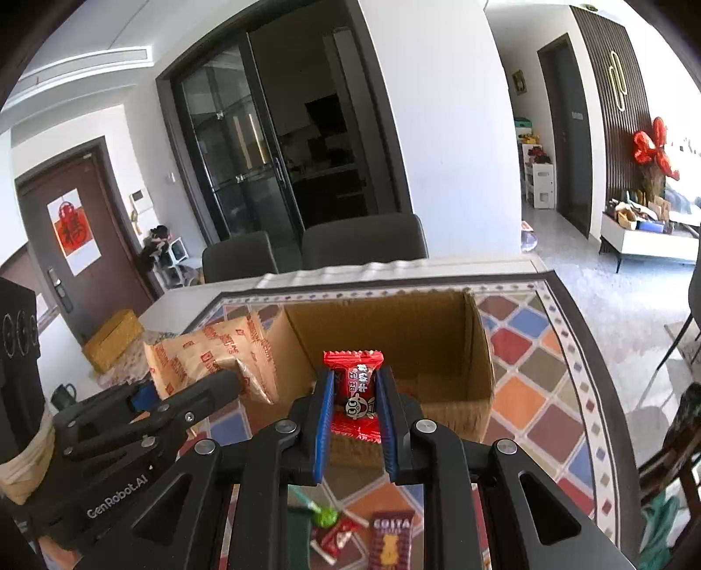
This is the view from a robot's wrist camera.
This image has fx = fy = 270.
distance from camera to the spot at (269, 217)?
=> around 175.1 centimetres
Tell me how far into the scene the spot at (465, 453) sits, measured from the camera.
=> around 6.4 centimetres
The small red candy at (354, 390) and the spot at (378, 176): distance?
=> around 156.7 centimetres
The spot at (378, 176): how much farther than the biscuit packet at (206, 355)?
=> around 133.2 centimetres
closer one? the small red candy at (354, 390) / the spot at (564, 383)
=> the small red candy at (354, 390)
What distance is there between the biscuit packet at (206, 355) and the spot at (427, 215)?
=> around 137.6 centimetres
camera to the spot at (427, 215) distance pls
=> around 133.6 centimetres
